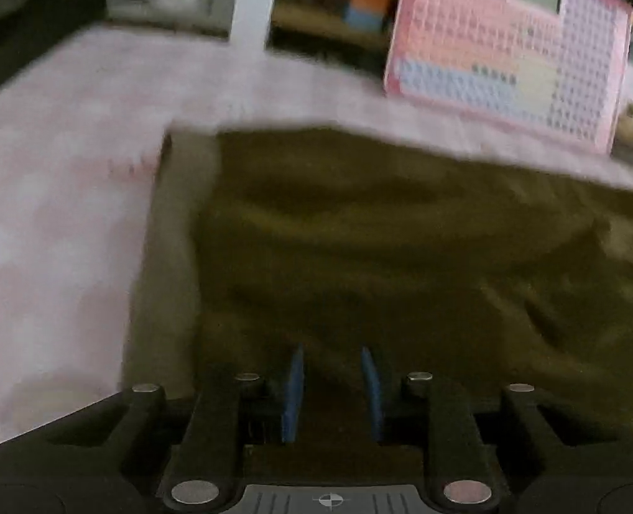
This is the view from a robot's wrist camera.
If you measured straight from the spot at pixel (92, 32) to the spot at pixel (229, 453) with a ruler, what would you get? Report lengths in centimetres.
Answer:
That's roughly 51.6 centimetres.
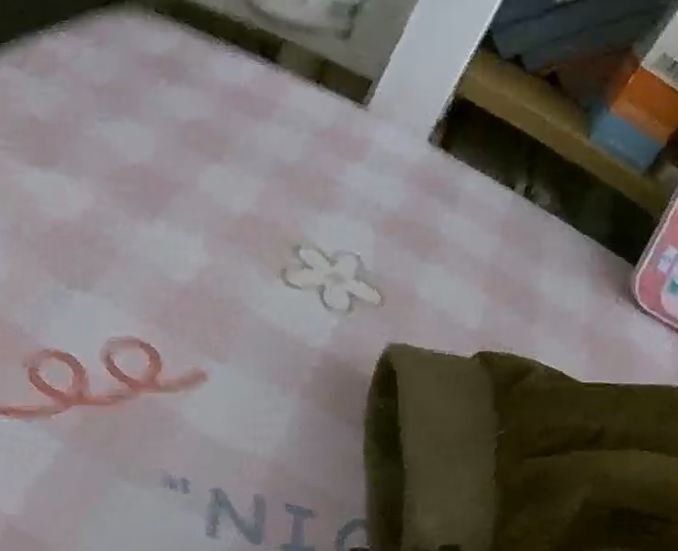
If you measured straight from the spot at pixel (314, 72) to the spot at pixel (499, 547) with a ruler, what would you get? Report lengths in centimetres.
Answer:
That's roughly 35.6 centimetres.
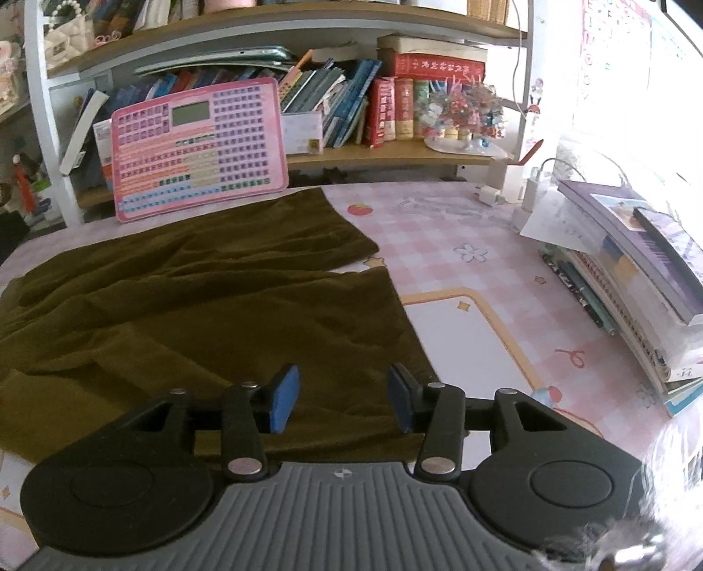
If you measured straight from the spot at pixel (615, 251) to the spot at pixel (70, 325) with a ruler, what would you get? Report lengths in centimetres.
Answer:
That's roughly 55.5 centimetres.
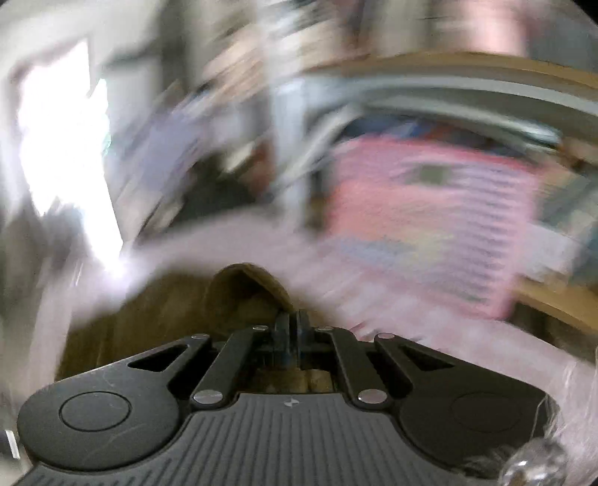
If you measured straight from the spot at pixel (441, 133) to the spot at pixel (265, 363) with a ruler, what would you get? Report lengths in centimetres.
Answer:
That's roughly 42.9 centimetres.
